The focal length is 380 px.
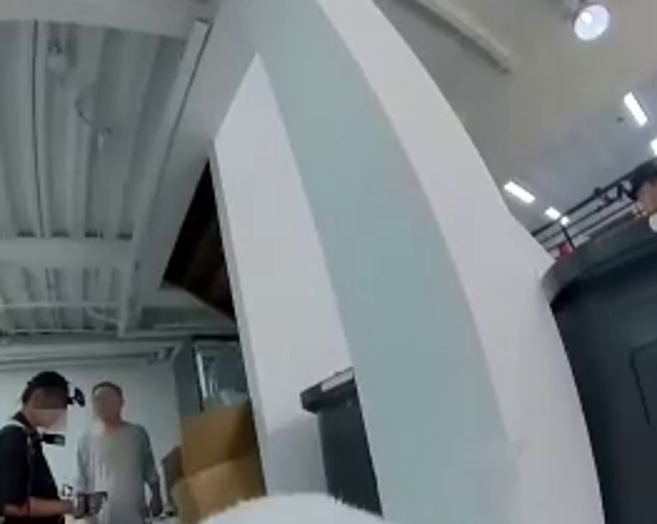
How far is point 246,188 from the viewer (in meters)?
1.825

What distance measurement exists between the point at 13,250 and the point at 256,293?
196.5 cm

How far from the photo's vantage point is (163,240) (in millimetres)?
2414

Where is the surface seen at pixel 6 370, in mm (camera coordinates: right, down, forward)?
(-3089, 833, 2733)

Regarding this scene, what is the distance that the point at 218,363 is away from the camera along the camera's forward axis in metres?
2.164

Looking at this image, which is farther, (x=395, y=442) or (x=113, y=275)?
(x=113, y=275)

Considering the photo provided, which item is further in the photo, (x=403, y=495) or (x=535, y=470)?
(x=403, y=495)

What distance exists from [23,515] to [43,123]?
191.5 cm

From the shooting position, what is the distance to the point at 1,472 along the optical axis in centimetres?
97.2

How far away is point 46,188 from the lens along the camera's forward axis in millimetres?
2008

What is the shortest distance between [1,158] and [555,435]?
8.470 feet

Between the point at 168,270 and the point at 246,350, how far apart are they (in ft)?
5.714

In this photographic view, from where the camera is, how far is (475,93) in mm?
6390

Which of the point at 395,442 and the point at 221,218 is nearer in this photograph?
the point at 395,442

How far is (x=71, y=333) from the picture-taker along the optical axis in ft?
10.658

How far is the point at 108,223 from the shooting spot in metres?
2.448

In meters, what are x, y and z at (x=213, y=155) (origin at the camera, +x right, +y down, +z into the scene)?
(-0.550, -0.550, 1.904)

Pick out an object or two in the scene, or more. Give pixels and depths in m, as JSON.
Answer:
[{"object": "white column", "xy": [385, 298], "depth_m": 0.527}]
